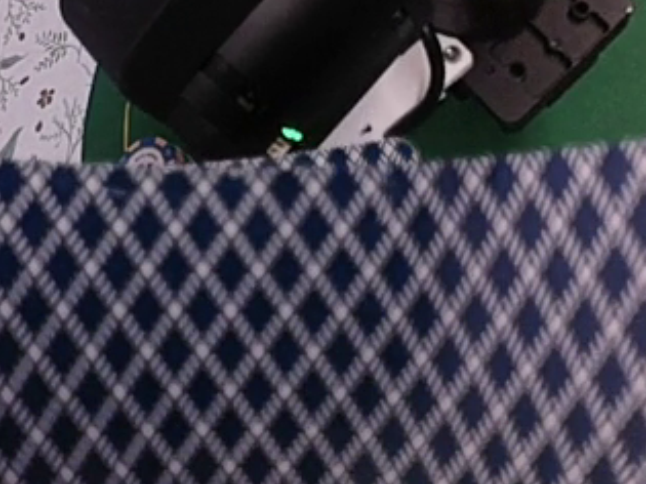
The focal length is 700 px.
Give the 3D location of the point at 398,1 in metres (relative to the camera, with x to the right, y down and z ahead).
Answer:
(0.017, -0.051, 0.144)

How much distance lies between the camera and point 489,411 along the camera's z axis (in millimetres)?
44

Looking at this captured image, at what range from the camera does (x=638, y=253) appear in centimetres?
4.1

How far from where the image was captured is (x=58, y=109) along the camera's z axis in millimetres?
450

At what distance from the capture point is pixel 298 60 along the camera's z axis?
0.14 m

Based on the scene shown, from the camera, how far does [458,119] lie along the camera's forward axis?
32.5cm

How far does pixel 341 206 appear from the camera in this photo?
4.5cm

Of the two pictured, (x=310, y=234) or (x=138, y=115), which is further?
(x=138, y=115)

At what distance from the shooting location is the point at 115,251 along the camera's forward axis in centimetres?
4.6

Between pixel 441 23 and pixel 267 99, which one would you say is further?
pixel 441 23

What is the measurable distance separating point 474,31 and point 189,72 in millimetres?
117

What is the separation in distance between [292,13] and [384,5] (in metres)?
0.02

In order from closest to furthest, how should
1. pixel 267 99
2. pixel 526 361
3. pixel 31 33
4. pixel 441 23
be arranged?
pixel 526 361 → pixel 267 99 → pixel 441 23 → pixel 31 33

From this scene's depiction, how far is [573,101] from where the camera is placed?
30.5 cm

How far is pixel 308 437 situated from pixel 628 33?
1.038 ft

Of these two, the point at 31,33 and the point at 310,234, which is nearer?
the point at 310,234

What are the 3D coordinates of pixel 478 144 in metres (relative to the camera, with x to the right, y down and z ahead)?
(0.073, -0.044, 0.317)

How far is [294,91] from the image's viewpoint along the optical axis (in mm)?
142

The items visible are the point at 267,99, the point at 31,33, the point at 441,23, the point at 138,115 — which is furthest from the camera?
the point at 31,33

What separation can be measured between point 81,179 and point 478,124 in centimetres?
29.4

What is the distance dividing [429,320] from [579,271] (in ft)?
0.03

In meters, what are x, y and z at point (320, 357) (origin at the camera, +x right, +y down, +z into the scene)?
(0.000, 0.008, 0.045)

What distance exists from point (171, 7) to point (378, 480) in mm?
101
